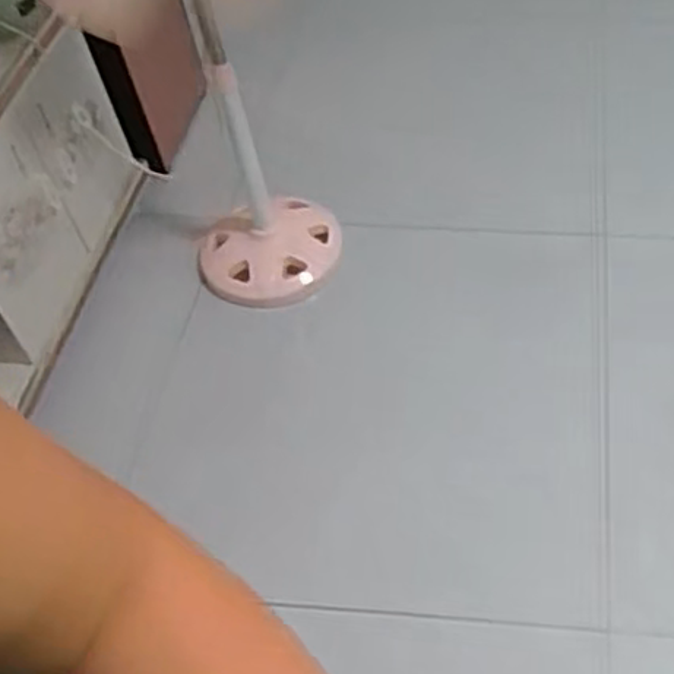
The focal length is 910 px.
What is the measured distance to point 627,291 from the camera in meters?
1.781

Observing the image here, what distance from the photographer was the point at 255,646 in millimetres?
431

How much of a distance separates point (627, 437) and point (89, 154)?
1.102m

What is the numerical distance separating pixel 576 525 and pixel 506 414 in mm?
248

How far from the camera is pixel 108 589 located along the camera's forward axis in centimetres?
41.3

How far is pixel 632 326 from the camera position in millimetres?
1708

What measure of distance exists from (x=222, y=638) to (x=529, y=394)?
140.6 centimetres

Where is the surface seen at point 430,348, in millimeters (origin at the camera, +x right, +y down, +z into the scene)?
(192, 23, 1855)

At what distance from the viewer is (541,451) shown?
1737mm

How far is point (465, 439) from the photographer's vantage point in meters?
1.808

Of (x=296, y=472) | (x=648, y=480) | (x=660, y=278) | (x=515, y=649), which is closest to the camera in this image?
(x=515, y=649)

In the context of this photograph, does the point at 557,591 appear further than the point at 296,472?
No

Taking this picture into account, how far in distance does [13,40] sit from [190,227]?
1.662 ft

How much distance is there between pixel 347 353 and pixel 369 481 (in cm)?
26.4

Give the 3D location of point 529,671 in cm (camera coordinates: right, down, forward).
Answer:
(28.5, 48.8, 135.8)

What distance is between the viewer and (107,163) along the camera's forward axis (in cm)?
176.3

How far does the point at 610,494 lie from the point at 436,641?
45.2 centimetres

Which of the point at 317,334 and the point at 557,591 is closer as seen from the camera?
the point at 557,591

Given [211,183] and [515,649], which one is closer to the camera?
[515,649]

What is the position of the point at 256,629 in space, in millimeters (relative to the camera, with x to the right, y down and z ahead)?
(-34, 131, 435)

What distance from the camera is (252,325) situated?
1.996 meters

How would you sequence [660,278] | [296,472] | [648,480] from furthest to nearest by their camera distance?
[296,472], [660,278], [648,480]

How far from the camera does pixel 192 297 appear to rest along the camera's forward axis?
75.93 inches
